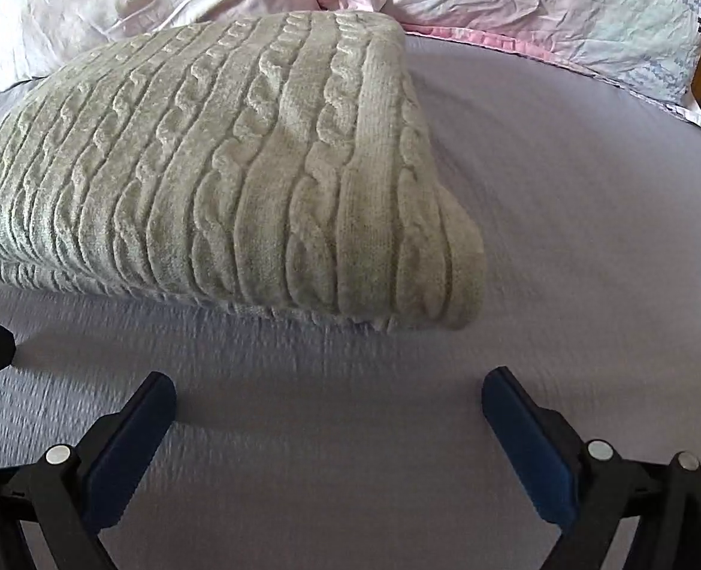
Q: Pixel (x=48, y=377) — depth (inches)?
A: 4.1 inches, roughly.
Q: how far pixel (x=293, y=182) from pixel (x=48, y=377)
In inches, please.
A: About 4.8 inches.
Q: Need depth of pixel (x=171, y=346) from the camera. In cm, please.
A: Looks like 11.8 centimeters.
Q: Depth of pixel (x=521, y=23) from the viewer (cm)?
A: Looks like 25.8 centimeters.
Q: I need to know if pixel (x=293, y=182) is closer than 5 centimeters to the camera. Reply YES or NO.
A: NO.
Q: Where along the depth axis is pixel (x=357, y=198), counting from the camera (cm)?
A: 8.7 centimeters from the camera.
